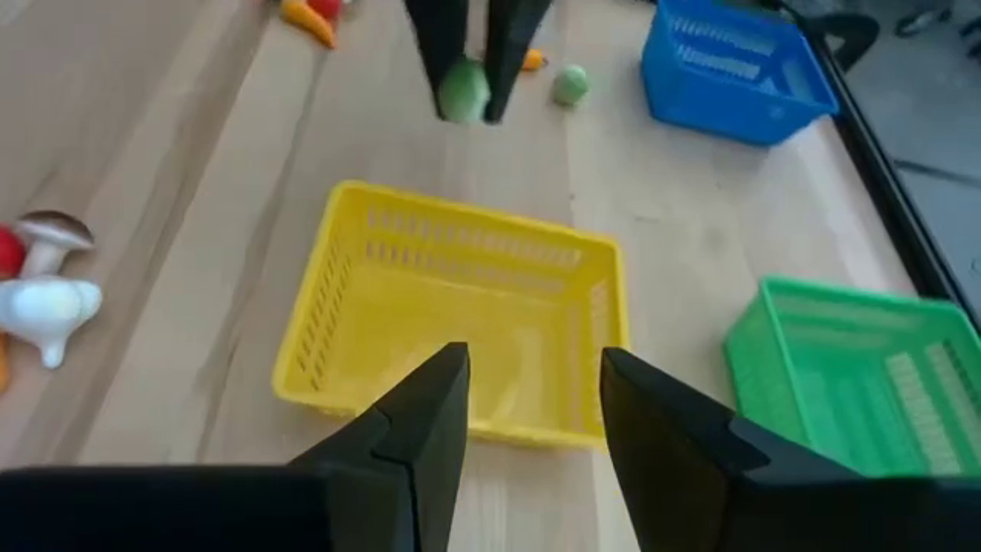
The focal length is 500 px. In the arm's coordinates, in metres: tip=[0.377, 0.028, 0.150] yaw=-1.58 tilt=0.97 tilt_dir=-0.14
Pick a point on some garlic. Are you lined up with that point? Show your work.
Garlic: pixel (49, 304)
Spot straight below the gripper: (451, 500)
Gap right in the image: about -0.178 m
Gap up in the image: about 0.060 m
Image right, in the arm's axes = (cos(yaw), sin(yaw)) = (cos(-1.58), sin(-1.58)) = (-0.009, -1.000)
Image up, in the arm's axes = (-sin(yaw), cos(yaw)) = (1.000, -0.009)
Move = gap right * image right + gap up * image up = -0.178 * (-0.009, -1.000) + 0.060 * (1.000, -0.009) = (0.062, 0.177) m
New position = tip + move = (0.377, 0.028) + (0.062, 0.177) = (0.439, 0.205) m
Distance to move = sqrt(0.062^2 + 0.177^2) = 0.188 m
Lined up (within 0.02 m)? 0.188 >= 0.02, so no
